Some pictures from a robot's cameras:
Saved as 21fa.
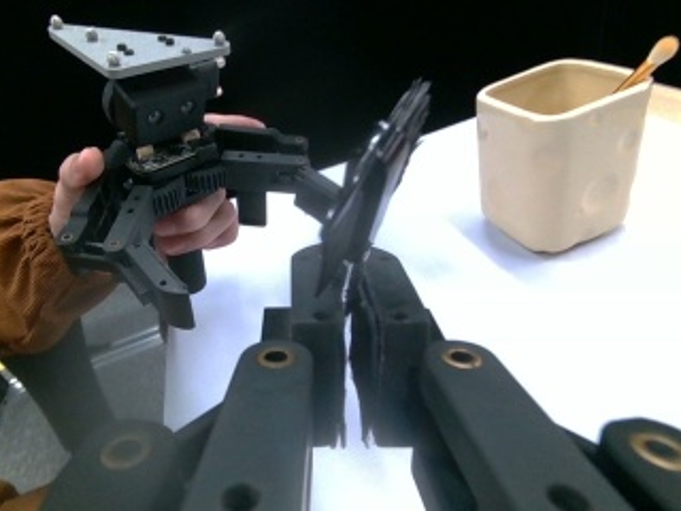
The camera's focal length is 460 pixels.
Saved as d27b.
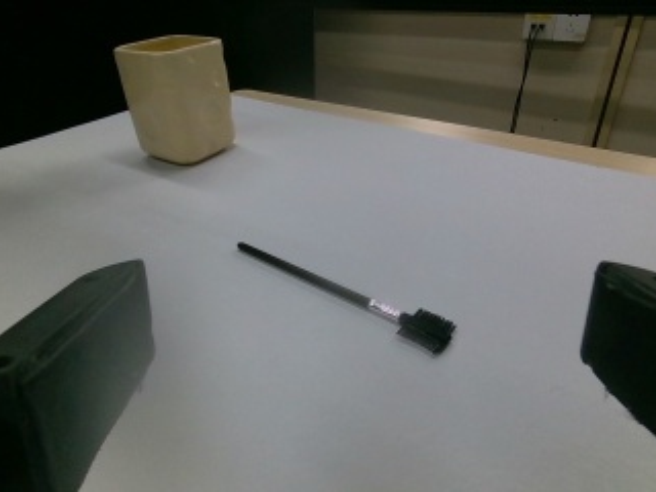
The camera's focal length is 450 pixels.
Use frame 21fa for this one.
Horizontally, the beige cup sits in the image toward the right.
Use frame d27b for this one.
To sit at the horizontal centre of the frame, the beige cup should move right.
